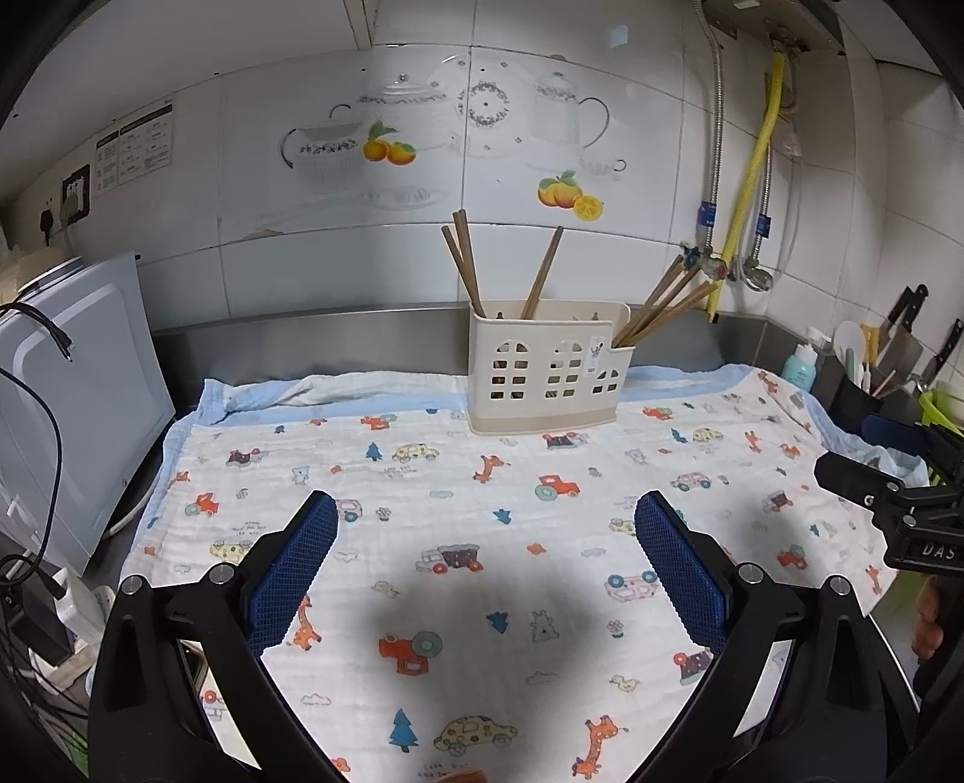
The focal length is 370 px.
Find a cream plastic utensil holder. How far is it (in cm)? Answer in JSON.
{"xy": [547, 373], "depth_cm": 39.9}
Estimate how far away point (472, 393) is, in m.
0.423
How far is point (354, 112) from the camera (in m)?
0.335
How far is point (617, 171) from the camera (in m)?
0.437
